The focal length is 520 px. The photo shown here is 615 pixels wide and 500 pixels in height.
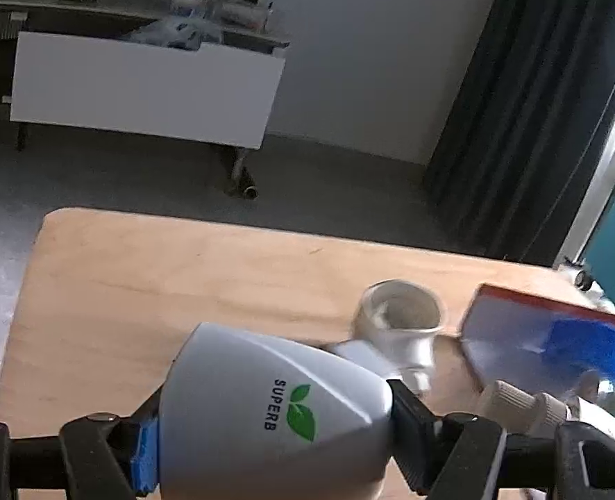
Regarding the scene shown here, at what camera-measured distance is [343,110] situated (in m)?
1.707

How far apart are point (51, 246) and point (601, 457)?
366 mm

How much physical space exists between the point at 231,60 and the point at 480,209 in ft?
2.814

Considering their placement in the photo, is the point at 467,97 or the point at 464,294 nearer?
the point at 464,294

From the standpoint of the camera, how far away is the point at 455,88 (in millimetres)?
1729

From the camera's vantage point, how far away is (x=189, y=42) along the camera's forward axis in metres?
1.067

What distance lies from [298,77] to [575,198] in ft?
3.027

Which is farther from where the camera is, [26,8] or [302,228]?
[302,228]

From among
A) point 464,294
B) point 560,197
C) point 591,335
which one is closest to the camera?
point 591,335

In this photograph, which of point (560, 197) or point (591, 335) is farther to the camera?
point (560, 197)

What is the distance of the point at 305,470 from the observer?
113 millimetres

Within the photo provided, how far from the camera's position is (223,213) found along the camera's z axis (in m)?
1.288

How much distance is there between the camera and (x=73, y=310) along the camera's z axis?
304mm

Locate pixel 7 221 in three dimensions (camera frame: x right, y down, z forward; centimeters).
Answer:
(-64.7, -7.0, 99.3)

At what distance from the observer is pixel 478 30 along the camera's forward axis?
161.7 centimetres

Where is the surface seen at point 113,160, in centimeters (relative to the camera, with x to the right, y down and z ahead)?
(-53.4, -25.1, 135.9)

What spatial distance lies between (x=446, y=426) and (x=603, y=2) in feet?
4.771

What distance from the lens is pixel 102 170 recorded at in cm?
129.1

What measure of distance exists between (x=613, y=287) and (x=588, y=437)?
5.382 feet

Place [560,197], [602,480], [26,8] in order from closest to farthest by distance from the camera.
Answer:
[602,480] → [26,8] → [560,197]

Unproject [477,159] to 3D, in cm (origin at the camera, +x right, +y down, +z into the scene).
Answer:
(52.0, -28.0, 152.3)

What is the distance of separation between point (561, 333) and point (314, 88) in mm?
1413

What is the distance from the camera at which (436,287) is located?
469 millimetres
